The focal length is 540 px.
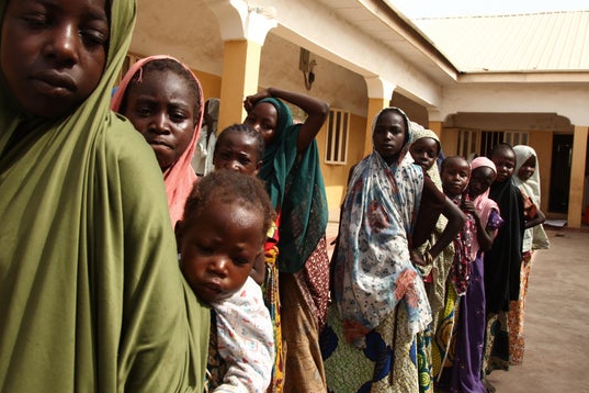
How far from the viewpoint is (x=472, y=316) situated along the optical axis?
388cm

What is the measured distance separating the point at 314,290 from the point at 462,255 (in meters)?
1.57

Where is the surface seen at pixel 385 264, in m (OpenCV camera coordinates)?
(0.47, 0.35, 2.83)

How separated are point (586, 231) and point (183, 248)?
15141 mm

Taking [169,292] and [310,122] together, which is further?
[310,122]

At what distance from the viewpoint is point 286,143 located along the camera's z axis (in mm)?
2402

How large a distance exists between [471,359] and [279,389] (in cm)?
215

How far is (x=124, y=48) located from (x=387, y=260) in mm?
2108

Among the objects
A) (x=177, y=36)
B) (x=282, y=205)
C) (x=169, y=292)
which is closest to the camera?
(x=169, y=292)

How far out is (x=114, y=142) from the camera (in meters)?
0.87

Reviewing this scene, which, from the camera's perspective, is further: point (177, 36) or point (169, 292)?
point (177, 36)

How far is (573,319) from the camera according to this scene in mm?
6061

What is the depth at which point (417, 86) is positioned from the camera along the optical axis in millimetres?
11818

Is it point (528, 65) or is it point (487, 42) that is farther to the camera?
point (487, 42)

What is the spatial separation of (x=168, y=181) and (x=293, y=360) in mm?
1230

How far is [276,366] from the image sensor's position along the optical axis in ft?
7.00

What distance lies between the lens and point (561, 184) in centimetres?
1925

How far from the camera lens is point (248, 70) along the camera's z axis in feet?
18.4

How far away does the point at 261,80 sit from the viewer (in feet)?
29.7

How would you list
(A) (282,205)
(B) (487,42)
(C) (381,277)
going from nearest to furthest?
(A) (282,205) → (C) (381,277) → (B) (487,42)

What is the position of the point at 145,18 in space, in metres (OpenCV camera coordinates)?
(-1.86, -2.22, 6.57)

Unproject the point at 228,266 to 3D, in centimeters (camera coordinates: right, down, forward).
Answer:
(-16, 17, 130)

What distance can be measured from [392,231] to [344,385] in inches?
35.4
